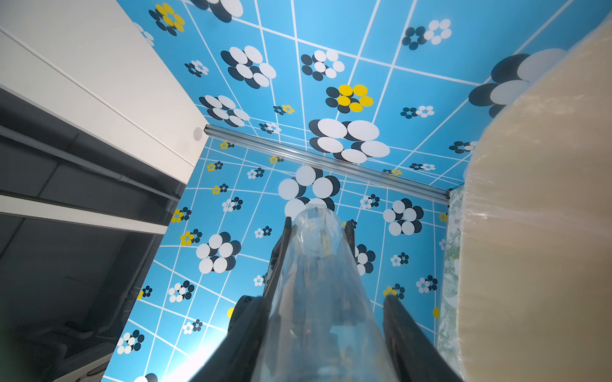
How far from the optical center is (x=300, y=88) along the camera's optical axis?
0.516 m

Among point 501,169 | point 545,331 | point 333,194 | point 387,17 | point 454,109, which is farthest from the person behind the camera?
point 333,194

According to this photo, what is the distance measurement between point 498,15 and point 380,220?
0.575 m

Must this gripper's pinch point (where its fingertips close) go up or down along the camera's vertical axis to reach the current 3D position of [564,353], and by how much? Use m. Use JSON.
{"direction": "down", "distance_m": 0.060}

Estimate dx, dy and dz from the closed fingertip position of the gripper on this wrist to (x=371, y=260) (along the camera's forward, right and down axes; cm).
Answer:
(63.4, 18.4, 18.4)

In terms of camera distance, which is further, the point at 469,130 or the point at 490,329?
the point at 469,130

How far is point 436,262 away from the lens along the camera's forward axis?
71.9 cm

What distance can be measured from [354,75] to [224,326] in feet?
2.611

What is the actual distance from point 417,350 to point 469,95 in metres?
0.475

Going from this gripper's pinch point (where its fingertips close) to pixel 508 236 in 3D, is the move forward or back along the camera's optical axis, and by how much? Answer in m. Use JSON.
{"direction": "forward", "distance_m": 0.077}

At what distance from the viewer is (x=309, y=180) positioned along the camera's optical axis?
80.1 cm

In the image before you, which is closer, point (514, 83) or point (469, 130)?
point (514, 83)

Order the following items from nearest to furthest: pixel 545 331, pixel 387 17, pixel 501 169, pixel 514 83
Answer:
pixel 545 331 → pixel 501 169 → pixel 387 17 → pixel 514 83

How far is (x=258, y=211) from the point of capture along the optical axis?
0.786 meters

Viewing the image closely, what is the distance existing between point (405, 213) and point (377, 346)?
0.748 meters

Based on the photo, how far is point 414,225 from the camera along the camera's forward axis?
75.0 cm

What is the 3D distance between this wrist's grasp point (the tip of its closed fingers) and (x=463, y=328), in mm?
138

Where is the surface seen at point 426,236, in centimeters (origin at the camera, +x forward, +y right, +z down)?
(74.0, 37.7, 15.9)

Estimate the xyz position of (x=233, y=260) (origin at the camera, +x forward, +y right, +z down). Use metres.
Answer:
(0.750, -0.297, 0.242)

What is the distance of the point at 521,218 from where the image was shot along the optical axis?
0.170m

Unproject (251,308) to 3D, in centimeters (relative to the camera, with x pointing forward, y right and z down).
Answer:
(8.7, -2.7, 4.6)

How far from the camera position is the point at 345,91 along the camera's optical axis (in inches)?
18.94

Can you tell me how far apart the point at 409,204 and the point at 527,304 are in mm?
630

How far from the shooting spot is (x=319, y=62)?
0.436m

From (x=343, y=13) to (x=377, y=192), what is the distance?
1.811ft

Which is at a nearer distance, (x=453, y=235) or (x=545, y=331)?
(x=545, y=331)

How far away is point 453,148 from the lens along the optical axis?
1.792ft
